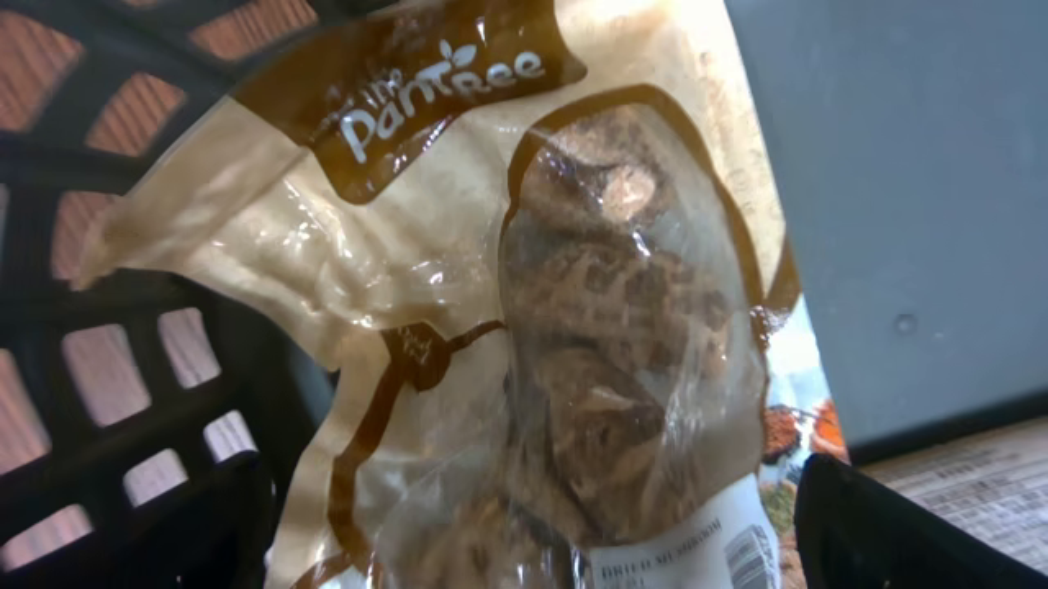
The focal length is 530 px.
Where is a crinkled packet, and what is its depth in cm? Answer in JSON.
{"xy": [470, 190], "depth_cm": 12.6}
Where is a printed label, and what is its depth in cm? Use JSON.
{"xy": [714, 553], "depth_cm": 11.5}
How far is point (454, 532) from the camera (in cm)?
12.1
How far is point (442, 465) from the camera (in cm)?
12.8
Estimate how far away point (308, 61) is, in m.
0.110
